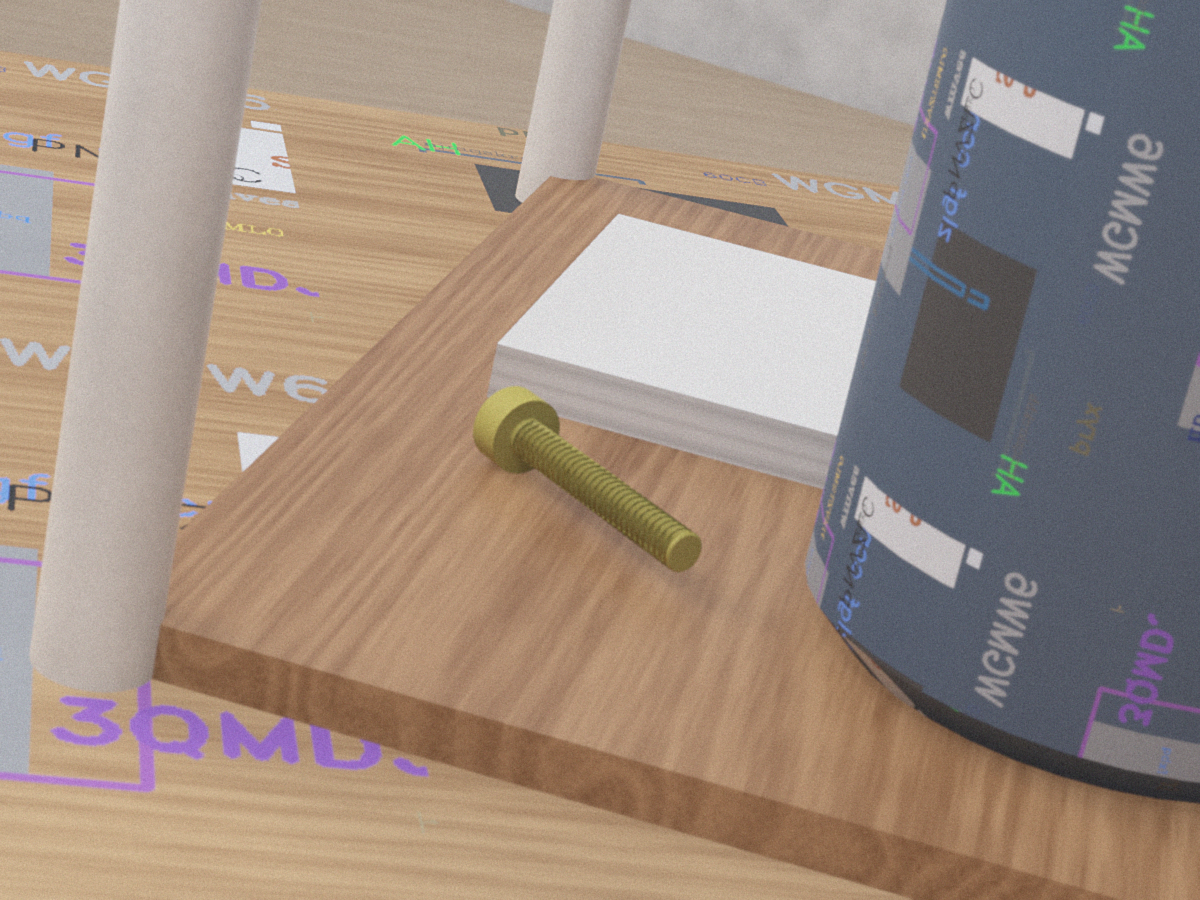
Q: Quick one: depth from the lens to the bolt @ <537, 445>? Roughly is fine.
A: Roughly 38 cm.
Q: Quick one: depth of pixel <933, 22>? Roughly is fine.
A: Roughly 355 cm.
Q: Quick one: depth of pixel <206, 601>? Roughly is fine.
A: Roughly 32 cm.
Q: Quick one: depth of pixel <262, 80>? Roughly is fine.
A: Roughly 313 cm.
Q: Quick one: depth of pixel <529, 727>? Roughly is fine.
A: Roughly 31 cm.
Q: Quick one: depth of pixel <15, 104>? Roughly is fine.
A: Roughly 53 cm.
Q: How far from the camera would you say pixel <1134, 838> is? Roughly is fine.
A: The camera is 32 cm from pixel <1134, 838>.
